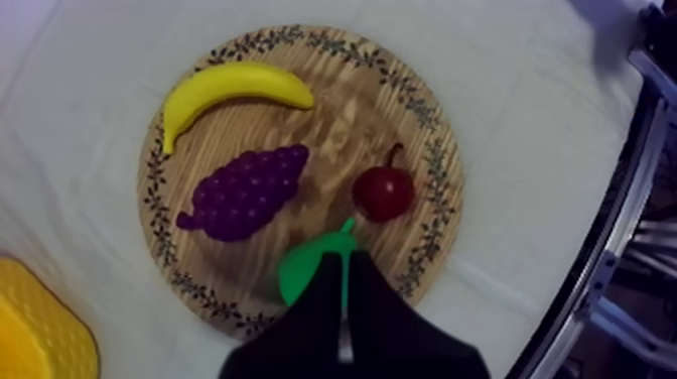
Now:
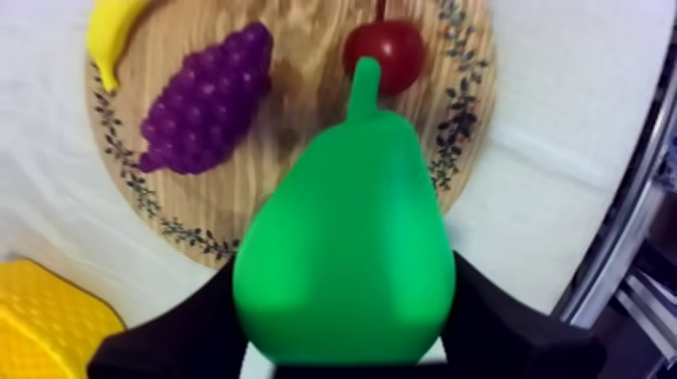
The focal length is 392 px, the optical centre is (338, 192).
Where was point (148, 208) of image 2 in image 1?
[166, 257]
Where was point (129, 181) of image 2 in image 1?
[156, 231]
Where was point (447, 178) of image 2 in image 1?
[411, 289]
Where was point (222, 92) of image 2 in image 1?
[265, 186]
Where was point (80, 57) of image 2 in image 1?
[149, 118]
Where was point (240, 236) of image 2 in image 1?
[238, 300]
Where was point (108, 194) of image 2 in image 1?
[130, 235]
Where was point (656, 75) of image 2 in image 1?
[585, 233]
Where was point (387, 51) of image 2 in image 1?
[389, 189]
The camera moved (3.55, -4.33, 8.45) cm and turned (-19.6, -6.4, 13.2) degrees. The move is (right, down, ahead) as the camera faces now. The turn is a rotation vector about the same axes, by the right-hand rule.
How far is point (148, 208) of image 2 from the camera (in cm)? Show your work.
Same point in image 1: (166, 257)
Lens distortion: too large to triangulate
Depth by eye ≈ 31.2 cm
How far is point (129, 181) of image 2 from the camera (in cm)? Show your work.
Same point in image 1: (156, 231)
Lens distortion: too large to triangulate
Depth by eye ≈ 30.5 cm
